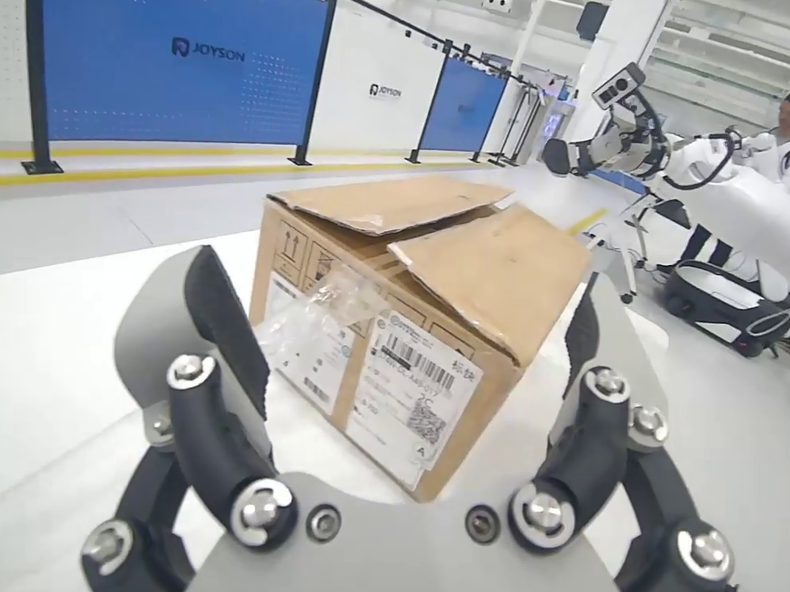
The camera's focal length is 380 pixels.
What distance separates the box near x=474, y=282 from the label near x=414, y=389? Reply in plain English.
Best guess: 3.5 inches.
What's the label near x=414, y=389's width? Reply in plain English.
My estimate is 3.2 inches.
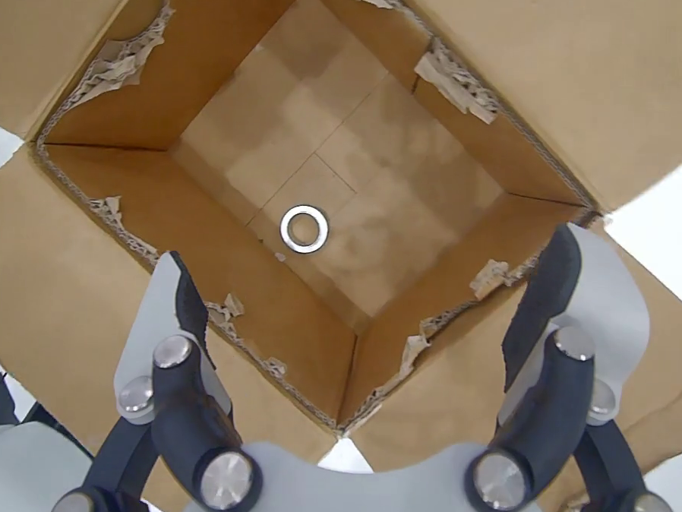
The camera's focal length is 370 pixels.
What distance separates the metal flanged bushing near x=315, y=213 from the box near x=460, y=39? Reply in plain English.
Best guess: 9.3 inches.
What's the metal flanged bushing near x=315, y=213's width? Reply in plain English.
My estimate is 2.0 inches.
